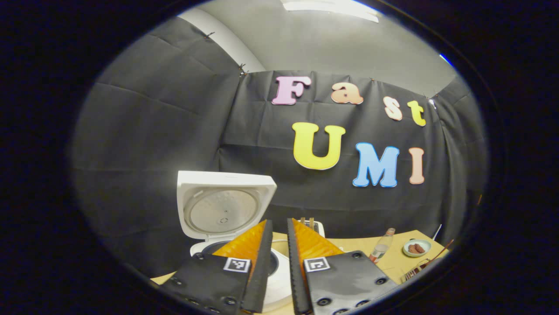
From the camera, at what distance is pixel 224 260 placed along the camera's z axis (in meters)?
0.07

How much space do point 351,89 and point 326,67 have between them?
1.94m

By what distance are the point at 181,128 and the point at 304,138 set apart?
756 mm

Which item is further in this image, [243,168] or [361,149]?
[243,168]

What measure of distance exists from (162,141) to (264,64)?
2949 mm

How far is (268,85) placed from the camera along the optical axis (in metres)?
1.02

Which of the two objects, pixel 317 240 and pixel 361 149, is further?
pixel 361 149

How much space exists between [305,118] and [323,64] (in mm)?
2212

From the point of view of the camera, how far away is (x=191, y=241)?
0.65 m

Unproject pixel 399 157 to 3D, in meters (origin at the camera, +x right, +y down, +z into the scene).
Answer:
(0.787, -0.016, 0.666)

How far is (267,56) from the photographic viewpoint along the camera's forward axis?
210.1 cm

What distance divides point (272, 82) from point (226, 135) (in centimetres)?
64.5

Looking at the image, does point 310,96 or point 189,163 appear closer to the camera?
point 189,163

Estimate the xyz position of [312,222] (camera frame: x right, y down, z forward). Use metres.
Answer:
(0.131, 0.283, 0.494)

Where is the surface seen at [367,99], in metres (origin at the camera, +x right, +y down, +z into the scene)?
(0.649, -0.503, 0.797)

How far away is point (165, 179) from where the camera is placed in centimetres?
55.8

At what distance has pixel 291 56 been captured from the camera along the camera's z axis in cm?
201.4

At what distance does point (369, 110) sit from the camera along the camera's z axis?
2.558 ft

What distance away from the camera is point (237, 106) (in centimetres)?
103.5

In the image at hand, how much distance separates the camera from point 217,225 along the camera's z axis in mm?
360

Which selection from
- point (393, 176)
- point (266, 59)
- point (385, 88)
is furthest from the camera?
point (266, 59)

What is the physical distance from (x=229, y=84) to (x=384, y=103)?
1.26 m

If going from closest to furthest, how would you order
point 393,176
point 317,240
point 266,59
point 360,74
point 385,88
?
point 317,240
point 393,176
point 385,88
point 360,74
point 266,59
